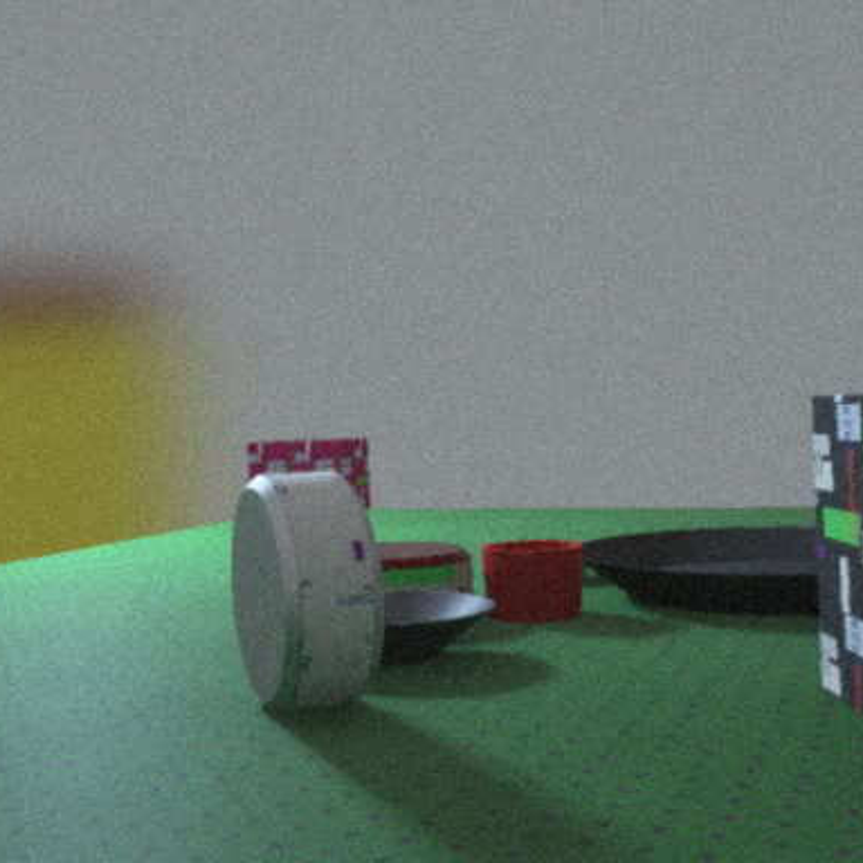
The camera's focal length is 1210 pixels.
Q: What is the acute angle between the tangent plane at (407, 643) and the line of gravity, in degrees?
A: 51°.
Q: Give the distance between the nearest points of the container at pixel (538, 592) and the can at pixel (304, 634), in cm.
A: 14 cm.
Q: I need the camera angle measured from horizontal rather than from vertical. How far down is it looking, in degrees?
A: 1°.
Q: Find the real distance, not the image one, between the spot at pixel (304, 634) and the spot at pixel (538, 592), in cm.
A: 22 cm.
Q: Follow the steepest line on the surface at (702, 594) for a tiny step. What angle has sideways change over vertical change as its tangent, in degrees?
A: 54°.
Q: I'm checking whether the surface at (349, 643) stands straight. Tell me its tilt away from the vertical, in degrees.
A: 19°.
